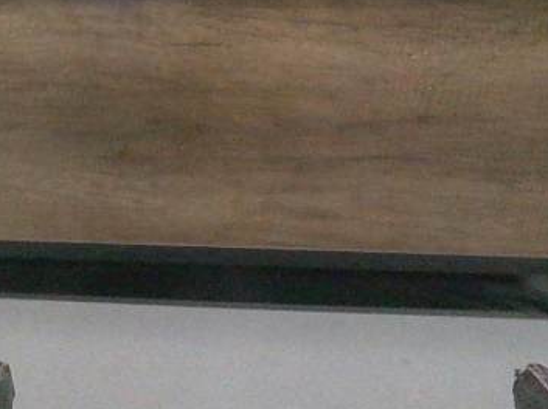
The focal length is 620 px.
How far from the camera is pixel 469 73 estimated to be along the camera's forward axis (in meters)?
0.796

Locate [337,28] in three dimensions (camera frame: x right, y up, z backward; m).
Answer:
(0.074, 0.209, -0.765)

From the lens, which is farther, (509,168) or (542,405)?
(509,168)

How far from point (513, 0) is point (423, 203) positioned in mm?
271

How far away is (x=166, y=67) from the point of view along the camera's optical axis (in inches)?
30.62

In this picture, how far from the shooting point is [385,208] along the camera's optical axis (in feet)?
2.884

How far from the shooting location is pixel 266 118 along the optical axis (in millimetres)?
812

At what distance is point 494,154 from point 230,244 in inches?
14.74

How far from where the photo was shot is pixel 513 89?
0.807m

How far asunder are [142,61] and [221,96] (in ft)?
0.356

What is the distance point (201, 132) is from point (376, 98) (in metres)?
0.227

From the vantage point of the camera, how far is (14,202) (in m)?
0.863

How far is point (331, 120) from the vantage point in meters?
0.816

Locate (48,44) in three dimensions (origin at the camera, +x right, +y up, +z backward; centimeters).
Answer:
(-28.0, 20.0, -75.8)

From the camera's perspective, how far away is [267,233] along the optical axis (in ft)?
2.927

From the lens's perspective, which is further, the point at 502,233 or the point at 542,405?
the point at 502,233

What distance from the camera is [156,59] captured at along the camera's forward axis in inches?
30.39

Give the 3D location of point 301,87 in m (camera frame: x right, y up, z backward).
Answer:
(0.033, 0.146, -0.795)

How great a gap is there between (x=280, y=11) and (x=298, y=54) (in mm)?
57

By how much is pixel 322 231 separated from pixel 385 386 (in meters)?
0.230
